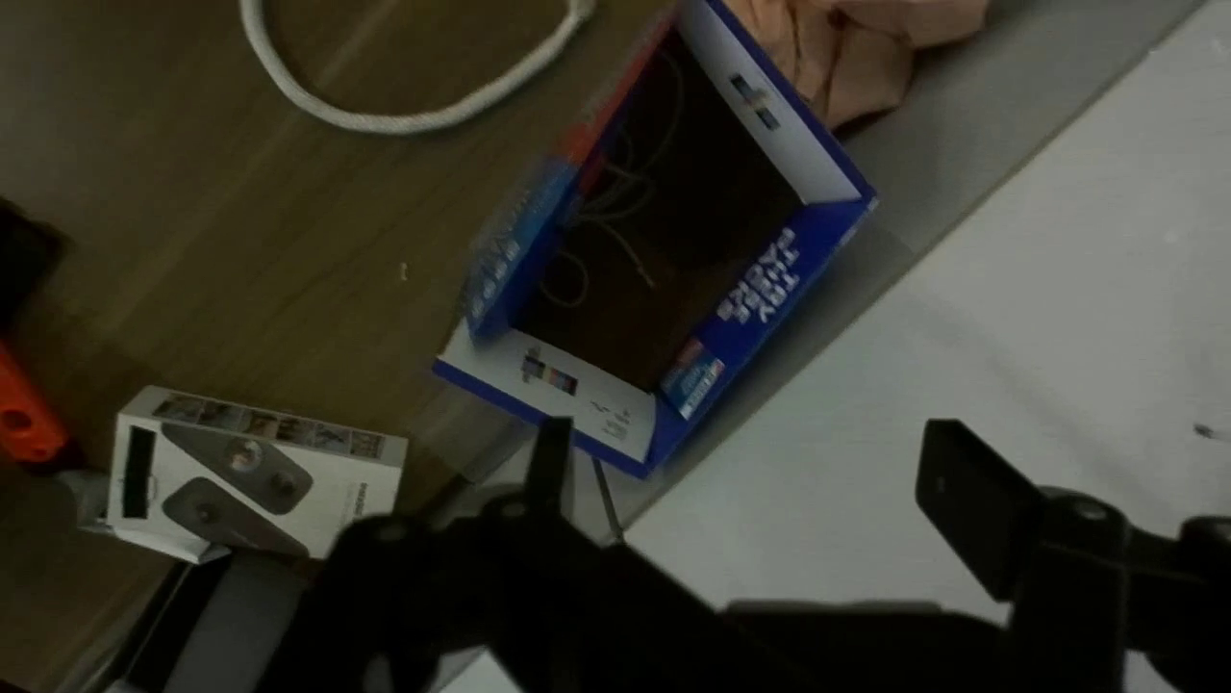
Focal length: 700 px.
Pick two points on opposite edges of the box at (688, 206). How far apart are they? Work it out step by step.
Real span ~ 25.8 cm
Opposite edges: (516, 414), (789, 86)
Span in pixels = sqrt((789 - 516)**2 + (414 - 86)**2) = 427 px
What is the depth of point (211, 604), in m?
0.604
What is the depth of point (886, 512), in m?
0.347
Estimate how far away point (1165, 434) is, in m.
0.273
